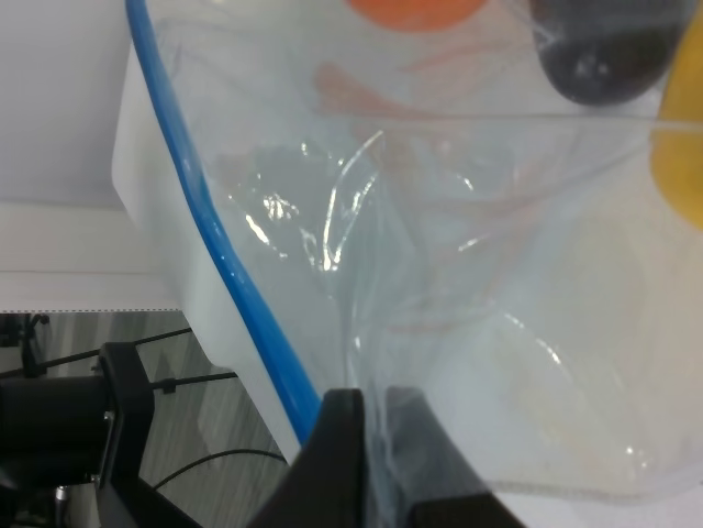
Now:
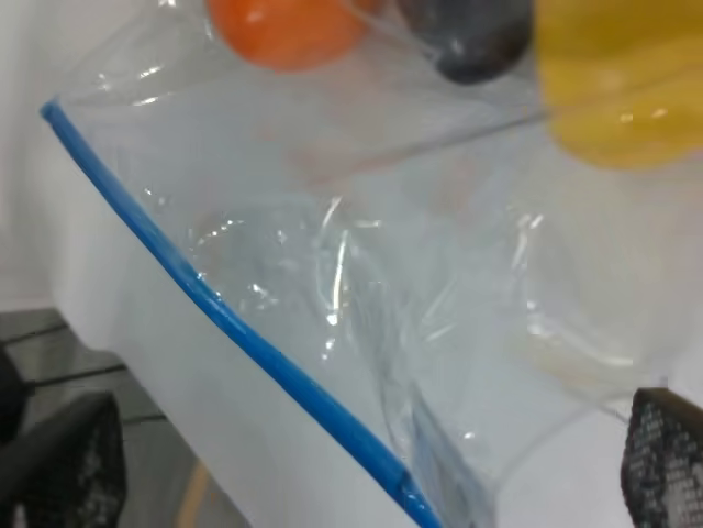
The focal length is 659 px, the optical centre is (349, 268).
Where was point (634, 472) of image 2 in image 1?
on the gripper
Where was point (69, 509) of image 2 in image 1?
on the gripper
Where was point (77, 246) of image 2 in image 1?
[204, 264]
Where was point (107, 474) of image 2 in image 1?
on the gripper
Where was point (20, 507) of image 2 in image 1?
on the gripper
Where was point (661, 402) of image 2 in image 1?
on the gripper
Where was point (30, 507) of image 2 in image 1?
on the gripper
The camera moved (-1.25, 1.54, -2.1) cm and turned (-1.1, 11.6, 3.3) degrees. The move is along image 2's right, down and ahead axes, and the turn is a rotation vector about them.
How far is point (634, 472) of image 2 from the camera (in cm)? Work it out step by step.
Match in image 1: it moves with the camera, so can't triangulate
Depth by eye: about 11.6 cm
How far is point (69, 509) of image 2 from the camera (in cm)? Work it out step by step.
Match in image 1: it moves with the camera, so can't triangulate
Depth by eye: about 9.9 cm
